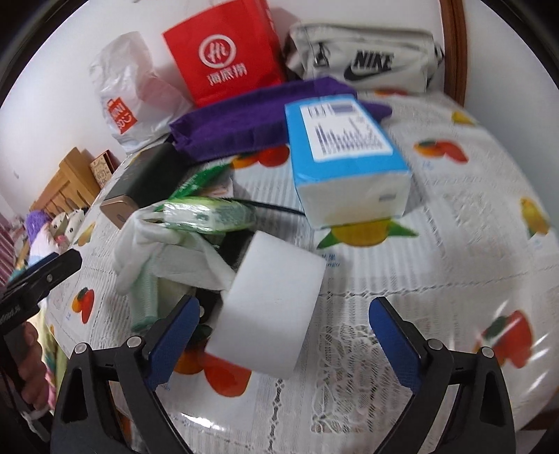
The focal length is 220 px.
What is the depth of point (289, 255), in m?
0.13
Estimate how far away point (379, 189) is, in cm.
14.7
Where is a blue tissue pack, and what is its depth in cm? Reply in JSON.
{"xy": [344, 154], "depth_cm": 15.0}
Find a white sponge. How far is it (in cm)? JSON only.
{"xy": [269, 307], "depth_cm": 12.0}
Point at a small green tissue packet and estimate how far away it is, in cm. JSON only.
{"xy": [210, 213], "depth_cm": 13.9}
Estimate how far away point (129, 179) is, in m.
0.22
